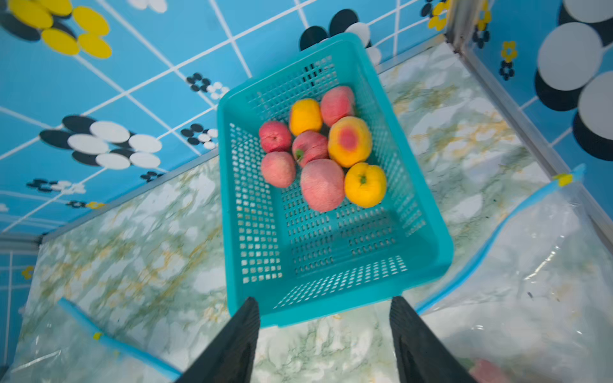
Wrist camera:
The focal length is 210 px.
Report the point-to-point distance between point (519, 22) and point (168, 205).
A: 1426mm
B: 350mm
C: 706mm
C
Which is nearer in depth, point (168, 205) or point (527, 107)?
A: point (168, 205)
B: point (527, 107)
B
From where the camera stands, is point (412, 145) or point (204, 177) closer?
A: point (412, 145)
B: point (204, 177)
A
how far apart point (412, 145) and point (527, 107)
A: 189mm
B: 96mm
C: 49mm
A
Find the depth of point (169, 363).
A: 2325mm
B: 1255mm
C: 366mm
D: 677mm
C
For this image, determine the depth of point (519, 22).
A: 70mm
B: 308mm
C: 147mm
B
